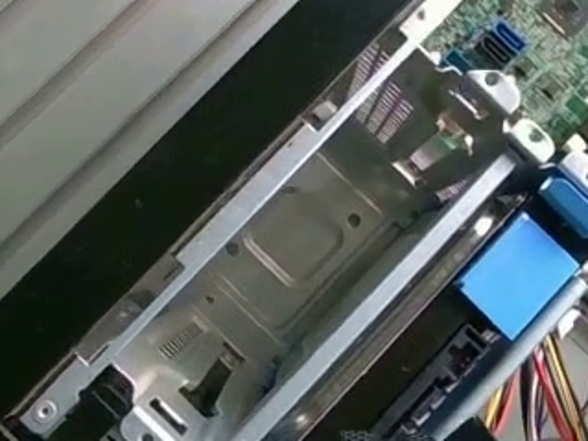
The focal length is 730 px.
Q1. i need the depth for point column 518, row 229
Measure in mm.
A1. 186 millimeters.

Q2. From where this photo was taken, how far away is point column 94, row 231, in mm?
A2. 168 millimeters.

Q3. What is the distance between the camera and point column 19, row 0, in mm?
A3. 350 millimeters.

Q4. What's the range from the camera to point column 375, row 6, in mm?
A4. 170 millimeters.

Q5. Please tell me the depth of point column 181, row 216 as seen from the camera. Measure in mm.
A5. 169 millimeters.

